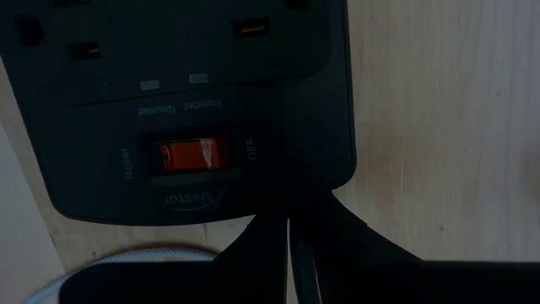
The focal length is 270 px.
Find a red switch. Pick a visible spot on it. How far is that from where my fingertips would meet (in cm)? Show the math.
Where the fingertips would meet: at (297, 200), depth: about 10.9 cm
Red switch: at (199, 154), depth: about 8.0 cm
Ahead = object depth - fingertip depth = 8.0 - 10.9 = -2.9 cm
Right of the fingertips: about -3.2 cm
Down from the fingertips: about -1.8 cm
Total distance = sqrt(ahead^2 + right^2 + down^2) = sqrt((-2.9)^2 + (-3.2)^2 + (-1.8)^2) = 4.7 cm
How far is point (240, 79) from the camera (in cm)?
7.5
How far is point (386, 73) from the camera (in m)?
0.09
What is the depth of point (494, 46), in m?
0.09
